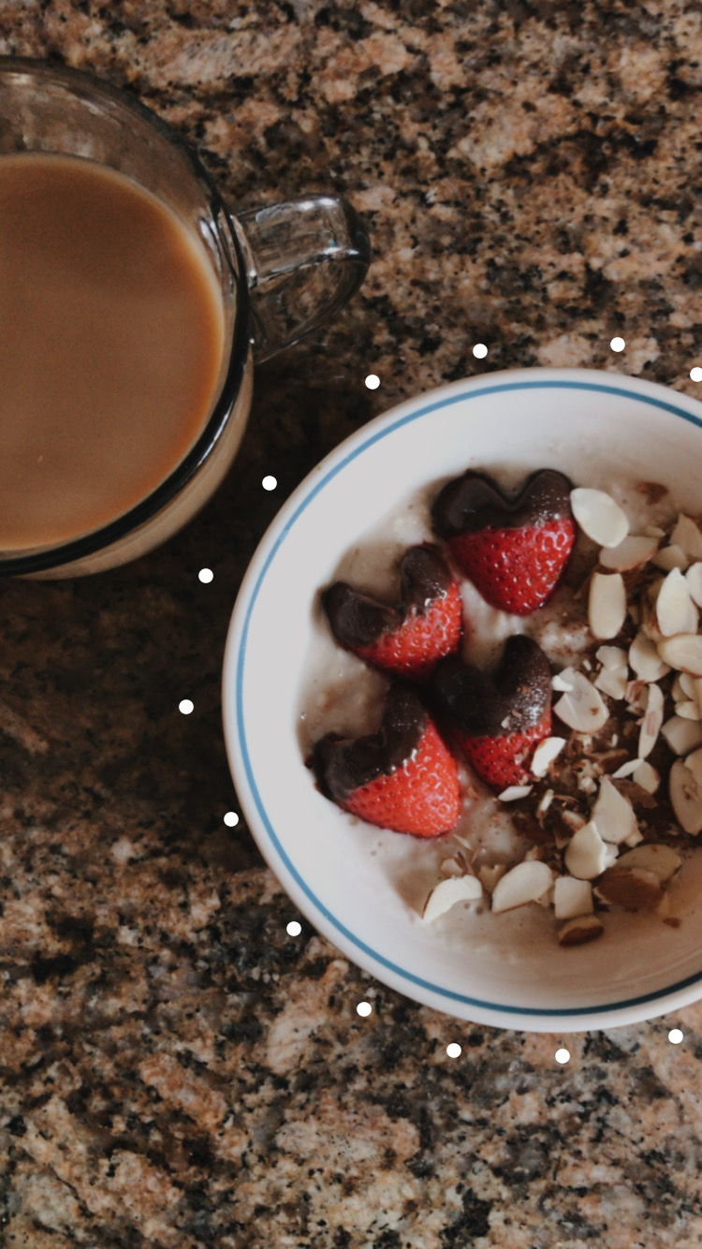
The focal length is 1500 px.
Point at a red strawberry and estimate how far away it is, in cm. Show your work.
Location: (499, 711)
Edge pixels: (497, 792), (507, 639)
Size in pixels = sqrt((507 - 497)^2 + (792 - 639)^2) = 153 px
True size: about 3.4 cm
Depth = focal length * true size / size in pixels = 1500 * 3.4 / 153 = 33.3 cm
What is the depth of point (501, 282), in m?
0.35
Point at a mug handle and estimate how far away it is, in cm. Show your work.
Location: (299, 266)
Edge pixels: (258, 362), (329, 195)
Size in pixels = sqrt((329 - 258)^2 + (362 - 195)^2) = 181 px
True size: about 3.8 cm
Depth = focal length * true size / size in pixels = 1500 * 3.8 / 181 = 31.5 cm
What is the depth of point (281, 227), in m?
0.31
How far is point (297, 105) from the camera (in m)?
0.35
